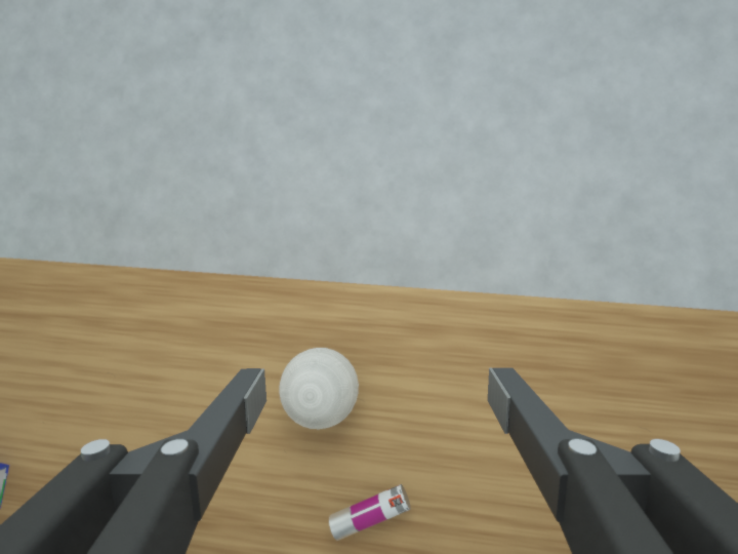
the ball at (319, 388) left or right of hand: Left
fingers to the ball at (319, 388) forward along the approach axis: 18.5 centimetres
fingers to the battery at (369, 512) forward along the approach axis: 19.4 centimetres
